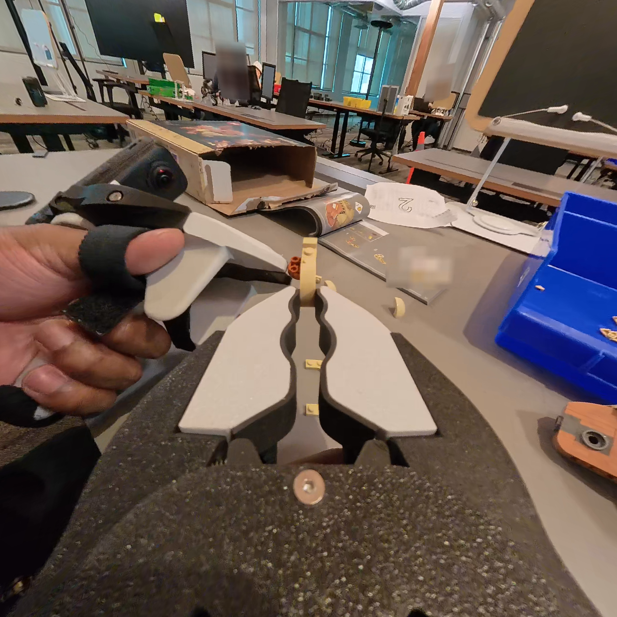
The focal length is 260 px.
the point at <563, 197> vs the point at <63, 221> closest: the point at <63, 221>
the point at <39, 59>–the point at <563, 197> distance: 2631 mm
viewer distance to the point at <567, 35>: 408 mm
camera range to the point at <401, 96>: 3698 mm
